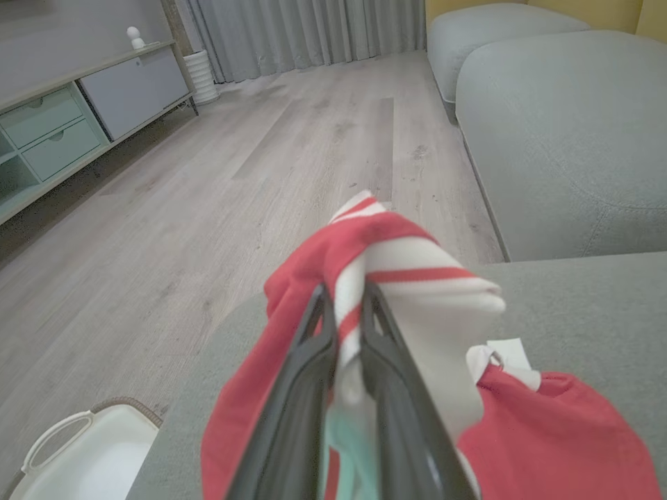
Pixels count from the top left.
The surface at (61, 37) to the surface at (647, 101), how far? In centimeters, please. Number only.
264.8
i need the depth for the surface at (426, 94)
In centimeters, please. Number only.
199.8
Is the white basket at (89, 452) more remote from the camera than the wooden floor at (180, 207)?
No
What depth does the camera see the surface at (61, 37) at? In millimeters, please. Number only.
1921
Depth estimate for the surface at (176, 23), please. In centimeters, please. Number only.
262.7
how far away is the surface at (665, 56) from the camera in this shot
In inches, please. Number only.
29.3
